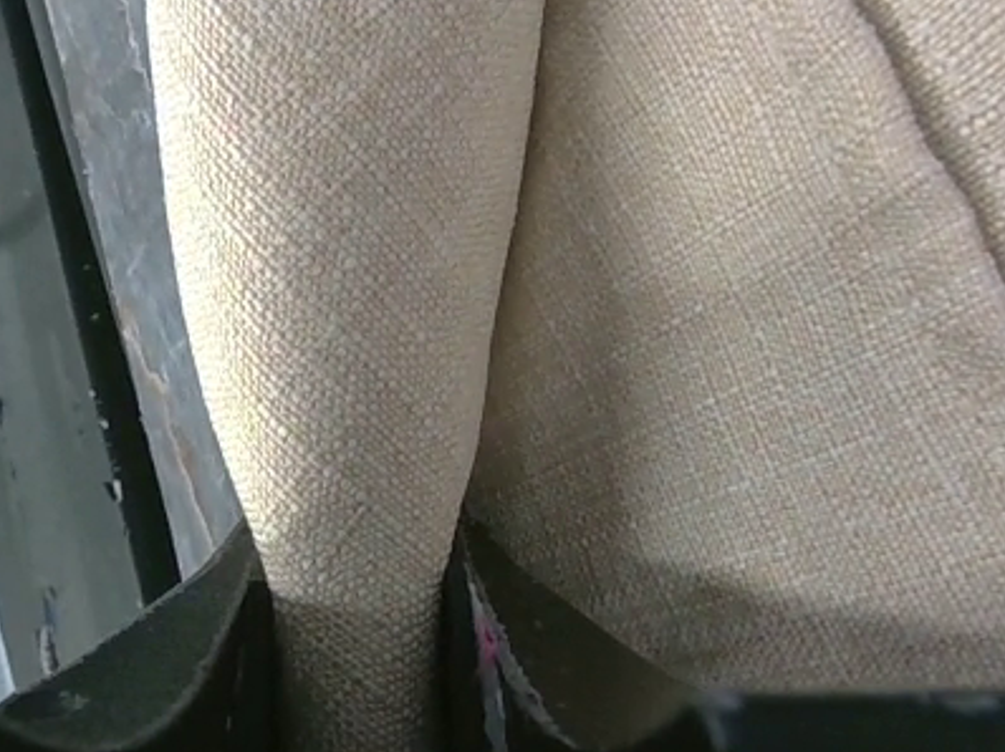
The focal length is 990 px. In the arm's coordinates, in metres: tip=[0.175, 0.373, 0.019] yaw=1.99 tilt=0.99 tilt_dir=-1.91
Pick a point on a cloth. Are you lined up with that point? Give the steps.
Cloth: pixel (655, 193)
Spot straight below the gripper: (423, 501)
Offset right in the picture ≈ 0.039 m
Offset up in the picture ≈ 0.049 m
Picture right, in the arm's axes = (cos(yaw), sin(yaw)) = (cos(1.99), sin(1.99)) = (-0.407, 0.913)
Picture up, in the arm's axes = (-sin(yaw), cos(yaw)) = (-0.913, -0.407)
Move = offset right * picture right + offset up * picture up = 0.039 * (-0.407, 0.913) + 0.049 * (-0.913, -0.407) = (-0.061, 0.016) m
New position = tip + move = (0.175, 0.373) + (-0.061, 0.016) = (0.114, 0.389) m
Length of the move = sqrt((-0.061)^2 + 0.016^2) = 0.063 m
Lined up (within 0.02 m)? 0.063 >= 0.02, so no
